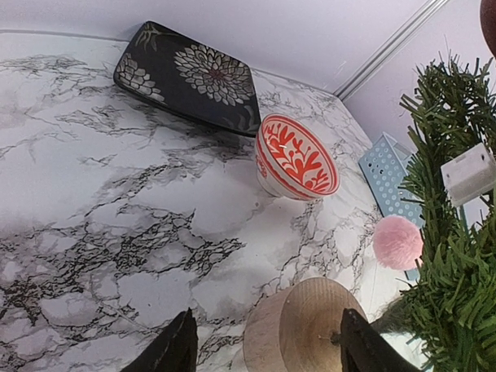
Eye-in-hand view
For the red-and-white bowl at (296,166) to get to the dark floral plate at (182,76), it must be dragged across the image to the left.
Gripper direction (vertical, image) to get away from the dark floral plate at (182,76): down.
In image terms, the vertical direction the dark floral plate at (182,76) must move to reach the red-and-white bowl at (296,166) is down.
